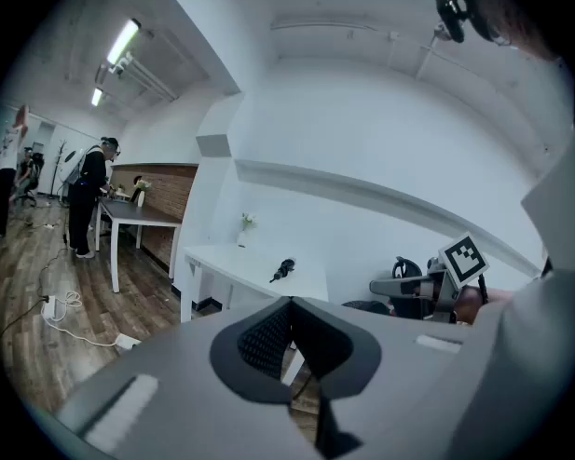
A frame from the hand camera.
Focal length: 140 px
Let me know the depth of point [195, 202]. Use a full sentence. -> The camera sees point [195, 202] at a depth of 46.1 inches.
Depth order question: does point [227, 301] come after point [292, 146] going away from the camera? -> Yes
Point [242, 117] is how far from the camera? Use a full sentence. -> From where the picture was taken, point [242, 117] is about 40.3 inches away.
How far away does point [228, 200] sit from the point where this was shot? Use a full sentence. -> From where the picture was taken, point [228, 200] is about 47.7 inches away.
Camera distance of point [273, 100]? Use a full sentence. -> The depth of point [273, 100] is 42.4 inches.
